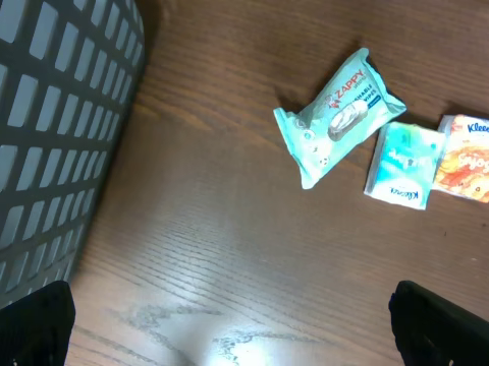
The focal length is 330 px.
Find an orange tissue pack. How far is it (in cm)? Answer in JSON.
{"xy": [472, 161], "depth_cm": 29.7}
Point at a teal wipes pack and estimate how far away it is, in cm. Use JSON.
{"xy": [354, 107], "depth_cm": 29.6}
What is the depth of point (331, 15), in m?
0.332
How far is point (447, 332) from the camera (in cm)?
6.8
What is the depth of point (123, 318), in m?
0.359
